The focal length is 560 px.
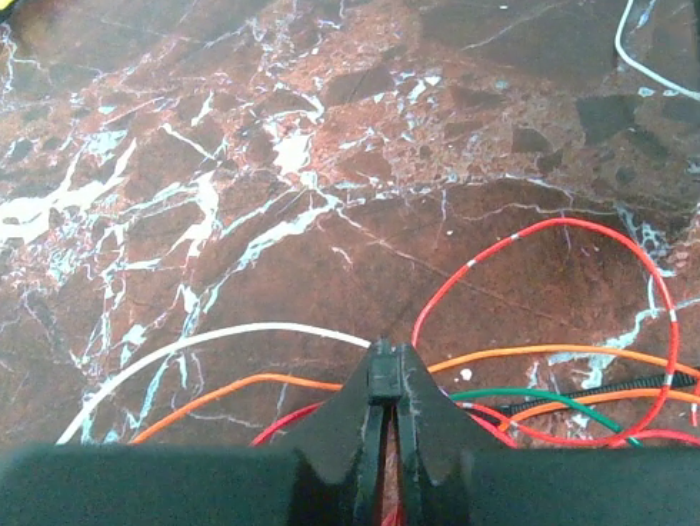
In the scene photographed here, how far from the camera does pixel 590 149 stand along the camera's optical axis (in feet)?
0.69

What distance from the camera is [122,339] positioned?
20.8cm

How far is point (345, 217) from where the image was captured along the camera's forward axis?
216mm

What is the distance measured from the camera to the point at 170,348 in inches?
7.93

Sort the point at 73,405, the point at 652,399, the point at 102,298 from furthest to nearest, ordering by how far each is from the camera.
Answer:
the point at 102,298 > the point at 73,405 > the point at 652,399

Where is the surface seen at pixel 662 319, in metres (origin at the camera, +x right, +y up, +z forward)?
(0.099, -0.018, 0.168)

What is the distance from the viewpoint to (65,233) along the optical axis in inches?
9.55

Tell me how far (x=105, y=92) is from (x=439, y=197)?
0.604 ft

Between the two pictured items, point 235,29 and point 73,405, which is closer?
point 73,405

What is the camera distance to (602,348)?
0.17 metres

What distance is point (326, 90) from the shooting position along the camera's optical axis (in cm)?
25.7

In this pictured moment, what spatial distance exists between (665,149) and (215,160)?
0.18m

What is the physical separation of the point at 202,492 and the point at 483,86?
23.3 cm

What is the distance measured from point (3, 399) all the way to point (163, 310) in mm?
63

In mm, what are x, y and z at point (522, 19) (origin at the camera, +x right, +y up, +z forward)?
(80, 113, 256)

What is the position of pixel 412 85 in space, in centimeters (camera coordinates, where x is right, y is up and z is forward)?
(2.8, 7.8, 24.8)

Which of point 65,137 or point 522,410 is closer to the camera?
point 522,410

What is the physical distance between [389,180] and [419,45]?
81 millimetres

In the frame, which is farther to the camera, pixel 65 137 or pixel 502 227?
pixel 65 137

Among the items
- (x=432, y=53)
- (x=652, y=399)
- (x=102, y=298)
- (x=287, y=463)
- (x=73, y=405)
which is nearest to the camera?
(x=287, y=463)

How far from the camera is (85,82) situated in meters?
0.30

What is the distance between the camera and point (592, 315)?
0.17 metres

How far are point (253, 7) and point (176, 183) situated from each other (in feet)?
0.39
